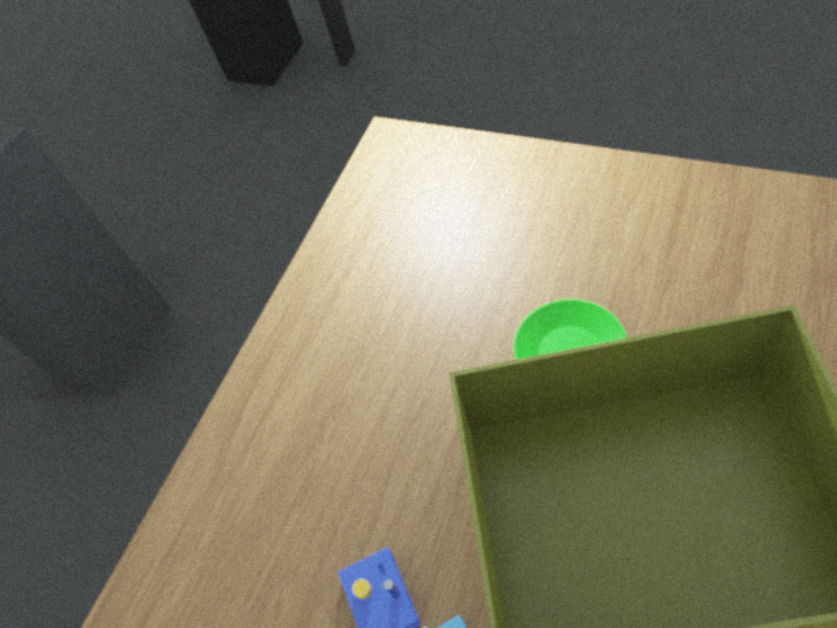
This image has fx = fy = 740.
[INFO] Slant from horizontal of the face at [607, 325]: 33°
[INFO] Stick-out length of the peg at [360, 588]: 1.2 cm
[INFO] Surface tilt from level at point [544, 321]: 32°
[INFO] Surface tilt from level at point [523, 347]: 33°
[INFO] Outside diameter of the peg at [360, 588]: 2.0 cm
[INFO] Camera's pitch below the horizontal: 54°
